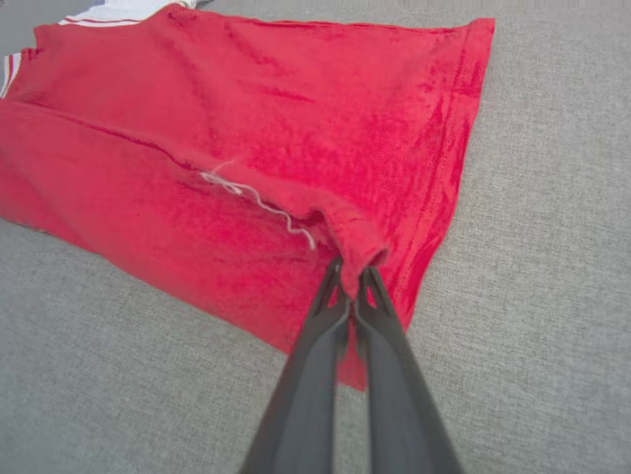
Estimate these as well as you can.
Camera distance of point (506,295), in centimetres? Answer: 14.9 centimetres
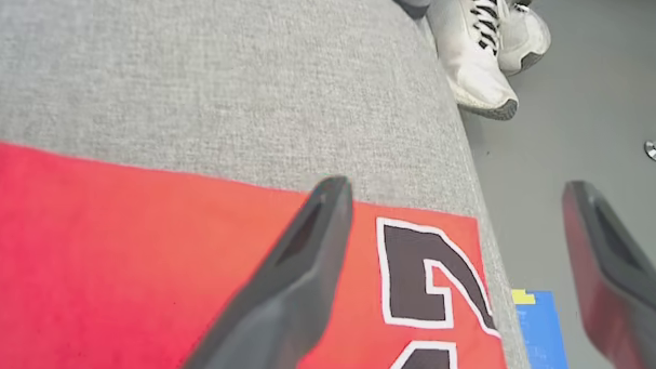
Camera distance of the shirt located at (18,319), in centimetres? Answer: 19.2 centimetres
